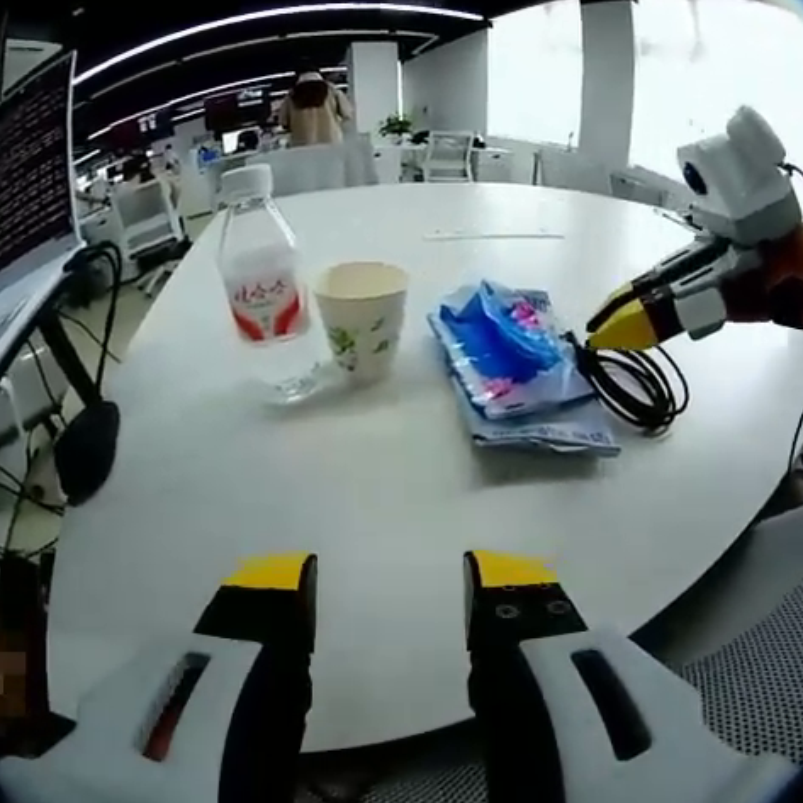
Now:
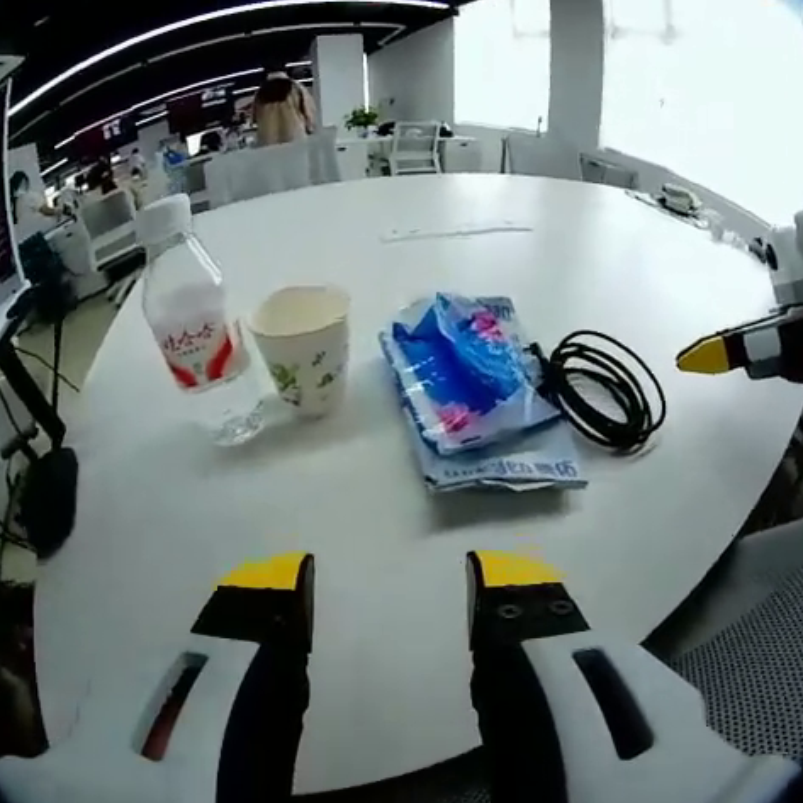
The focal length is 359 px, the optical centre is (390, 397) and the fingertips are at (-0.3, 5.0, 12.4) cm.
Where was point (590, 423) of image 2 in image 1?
[621, 403]
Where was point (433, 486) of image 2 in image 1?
[482, 441]
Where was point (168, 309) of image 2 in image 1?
[243, 265]
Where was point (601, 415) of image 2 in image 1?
[631, 396]
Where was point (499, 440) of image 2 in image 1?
[539, 410]
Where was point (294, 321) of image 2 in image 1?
[357, 288]
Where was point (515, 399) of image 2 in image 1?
[555, 371]
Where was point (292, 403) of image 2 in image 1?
[347, 367]
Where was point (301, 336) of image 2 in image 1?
[364, 301]
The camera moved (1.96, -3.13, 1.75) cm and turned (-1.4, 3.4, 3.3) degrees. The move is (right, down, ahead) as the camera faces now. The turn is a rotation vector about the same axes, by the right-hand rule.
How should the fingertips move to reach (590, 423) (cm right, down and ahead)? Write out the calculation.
Match in image 1: (621, 403)
Lens distortion: too large to triangulate
Estimated depth ≈ 23.2 cm
Right of the camera ≈ 14.6 cm
Down from the camera ≈ 1.8 cm
From the fingertips = (right, down, depth) - fingertips = (14.6, 1.8, 23.2) - (-0.3, 5.0, 12.4) = (14.9, -3.2, 10.8) cm
If I closed now, would that point be between the fingertips? no
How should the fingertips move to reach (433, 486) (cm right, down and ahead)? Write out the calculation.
Match in image 1: (482, 441)
Lens distortion: small
With the camera's turn undone = (482, 441) rotated by (1.4, -3.4, -3.3) degrees = (462, 427)
Disparity in y = 427 - 486 = -59 px
Pixels from centre = 427 - 397 = 30 px
Depth = (focal length · move down - pixels from centre · move ahead) / disparity = (359 · (-3.13) - 30 · 1.75) / (-59) = (-1123.67 - 52.5) / (-59) = -1176.17 / (-59) = 19.9 cm
Right of the camera ≈ 2.5 cm
Down from the camera ≈ 5.0 cm
From the fingertips = (right, down, depth) - fingertips = (2.5, 5.0, 19.9) - (-0.3, 5.0, 12.4) = (2.8, 0.0, 7.5) cm
If I closed now, would that point be between the fingertips? no
